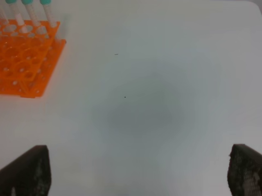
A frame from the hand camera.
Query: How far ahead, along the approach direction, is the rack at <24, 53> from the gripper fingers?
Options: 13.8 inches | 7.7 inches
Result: 13.8 inches
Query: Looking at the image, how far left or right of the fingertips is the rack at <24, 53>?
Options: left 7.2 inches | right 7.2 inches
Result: left 7.2 inches
